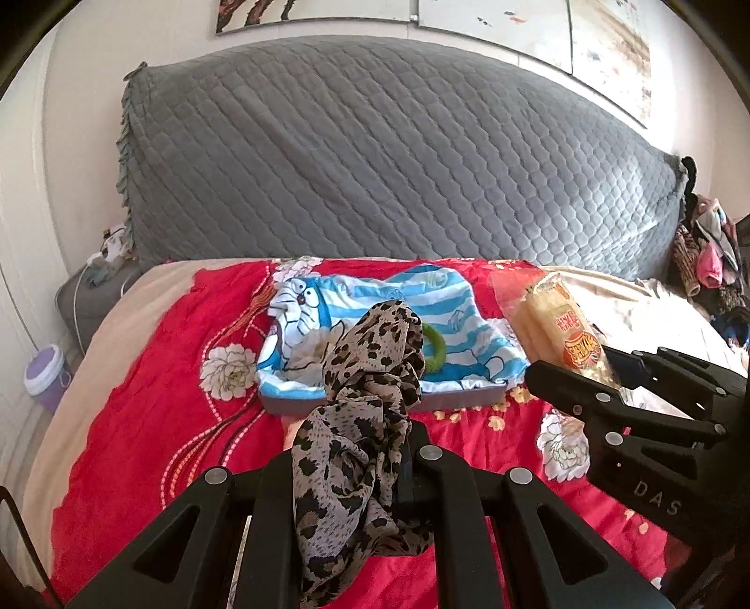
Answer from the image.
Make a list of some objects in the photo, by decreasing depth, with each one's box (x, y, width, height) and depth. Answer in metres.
gray quilted headboard cover: [118, 36, 568, 243]; 0.564 m
green ring: [422, 322, 25, 51]; 0.367 m
blue striped cloth: [257, 264, 272, 136]; 0.361 m
gray shallow box: [260, 386, 246, 30]; 0.328 m

